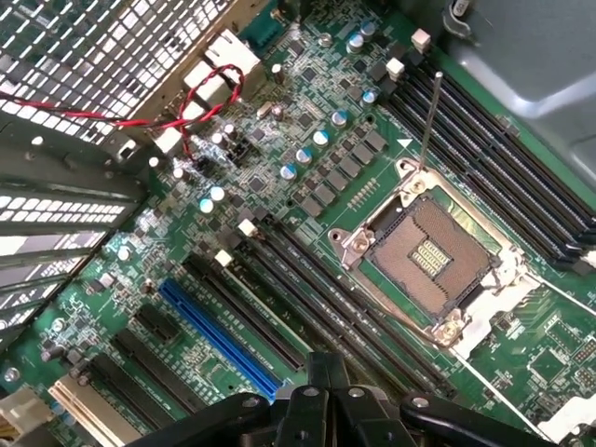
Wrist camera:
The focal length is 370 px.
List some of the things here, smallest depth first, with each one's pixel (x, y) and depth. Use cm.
1. blue and silver capacitor: [368, 28], 20.1 cm
2. blue and silver capacitor: [370, 97], 20.1 cm
3. blue and silver capacitor: [355, 44], 20.2 cm
4. blue and silver capacitor: [339, 117], 20.2 cm
5. black RAM slot: [516, 149], 20.2 cm
6. beige PCI slot: [88, 407], 20.2 cm
7. blue and silver capacitor: [304, 156], 20.2 cm
8. blue and silver capacitor: [320, 138], 20.3 cm
9. black RAM slot: [493, 149], 20.3 cm
10. blue and silver capacitor: [288, 171], 20.3 cm
11. black expansion slot: [267, 333], 20.4 cm
12. blue PCI slot: [169, 290], 20.5 cm
13. black RAM slot: [125, 341], 20.5 cm
14. black expansion slot: [161, 326], 20.6 cm
15. black RAM slot: [101, 367], 20.6 cm
16. black RAM slot: [357, 300], 20.8 cm
17. black RAM slot: [317, 317], 20.9 cm
18. green computer motherboard: [321, 160], 21.1 cm

